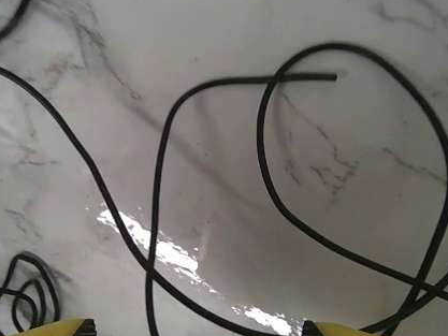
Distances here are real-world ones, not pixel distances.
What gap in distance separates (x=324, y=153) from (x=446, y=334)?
2.06 inches

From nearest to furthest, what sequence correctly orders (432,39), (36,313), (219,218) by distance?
(432,39), (219,218), (36,313)

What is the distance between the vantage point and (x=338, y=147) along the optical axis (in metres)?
0.107

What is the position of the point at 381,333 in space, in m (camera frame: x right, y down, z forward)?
(0.039, 0.042, 0.108)

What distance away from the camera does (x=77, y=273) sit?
5.41 inches

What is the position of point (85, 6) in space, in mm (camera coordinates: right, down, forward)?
(-42, -49, 126)

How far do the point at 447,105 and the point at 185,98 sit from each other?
0.212 ft

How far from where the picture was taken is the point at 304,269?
0.371 feet

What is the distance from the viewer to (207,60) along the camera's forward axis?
0.379ft

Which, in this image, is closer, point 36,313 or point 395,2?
point 395,2

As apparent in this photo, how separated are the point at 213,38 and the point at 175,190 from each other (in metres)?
0.044

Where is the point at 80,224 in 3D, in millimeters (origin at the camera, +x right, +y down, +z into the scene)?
(-47, 19, 135)

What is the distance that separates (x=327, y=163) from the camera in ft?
0.356

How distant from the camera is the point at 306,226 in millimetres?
112

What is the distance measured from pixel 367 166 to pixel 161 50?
0.208 ft

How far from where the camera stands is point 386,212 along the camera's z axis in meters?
0.105

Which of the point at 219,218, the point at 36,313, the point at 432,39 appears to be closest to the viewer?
the point at 432,39

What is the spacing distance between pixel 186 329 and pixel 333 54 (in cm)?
8.8

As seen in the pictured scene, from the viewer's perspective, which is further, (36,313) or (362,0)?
(36,313)

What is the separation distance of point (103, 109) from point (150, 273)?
0.172 feet

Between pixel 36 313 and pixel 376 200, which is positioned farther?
pixel 36 313

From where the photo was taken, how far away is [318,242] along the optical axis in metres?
0.111

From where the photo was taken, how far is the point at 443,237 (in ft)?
0.334
